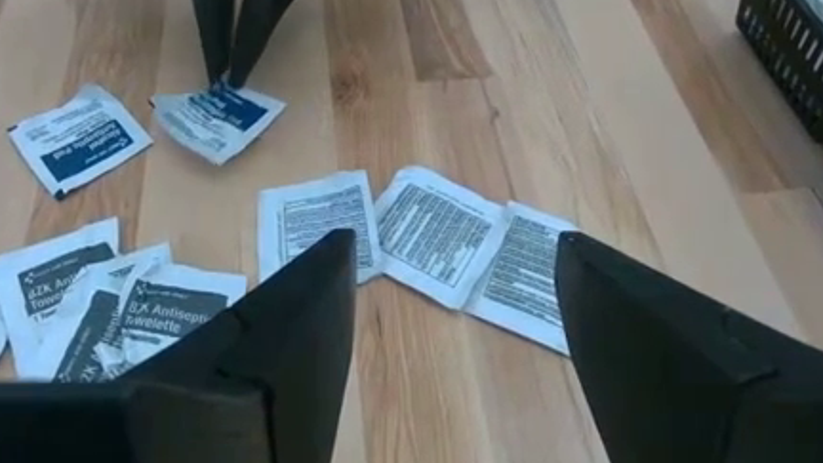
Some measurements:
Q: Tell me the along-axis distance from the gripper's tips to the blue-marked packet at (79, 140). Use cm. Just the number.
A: 17.4
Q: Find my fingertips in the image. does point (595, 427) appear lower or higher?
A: lower
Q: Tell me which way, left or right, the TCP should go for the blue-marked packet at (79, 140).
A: left
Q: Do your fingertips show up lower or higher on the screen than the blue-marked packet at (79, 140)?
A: lower
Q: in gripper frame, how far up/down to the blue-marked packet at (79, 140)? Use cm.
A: down by 4.1
